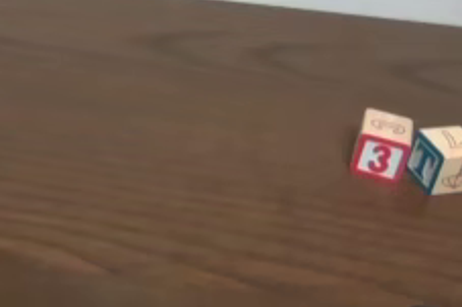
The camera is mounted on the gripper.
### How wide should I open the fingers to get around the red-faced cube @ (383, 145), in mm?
28 mm.

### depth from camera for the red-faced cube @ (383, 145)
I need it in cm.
38.6 cm.

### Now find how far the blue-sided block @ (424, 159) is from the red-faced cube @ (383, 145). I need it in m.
0.026 m.

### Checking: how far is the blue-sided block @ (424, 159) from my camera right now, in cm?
38.7 cm.

